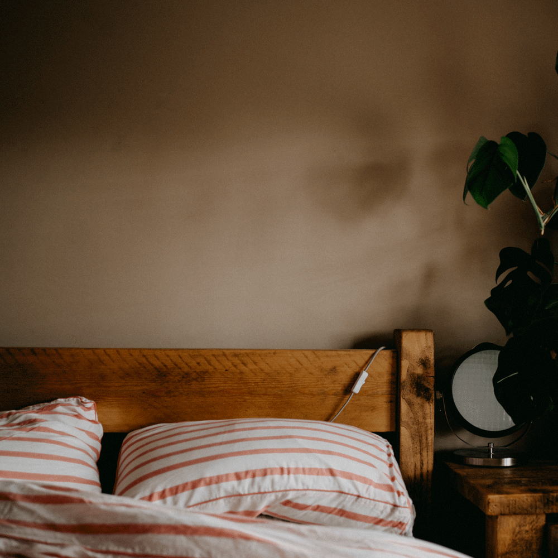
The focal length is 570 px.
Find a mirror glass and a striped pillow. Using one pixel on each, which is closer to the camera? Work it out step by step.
Mirror glass: at (479, 392), depth ~ 134.0 cm
Striped pillow: at (268, 472), depth ~ 106.2 cm
Depths: 106.2 < 134.0
Answer: striped pillow
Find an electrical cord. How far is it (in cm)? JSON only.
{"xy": [358, 382], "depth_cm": 131.4}
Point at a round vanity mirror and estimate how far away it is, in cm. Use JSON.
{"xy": [481, 409], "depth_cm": 133.4}
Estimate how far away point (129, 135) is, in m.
1.408
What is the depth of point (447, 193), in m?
1.453
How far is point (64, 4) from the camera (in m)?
1.410
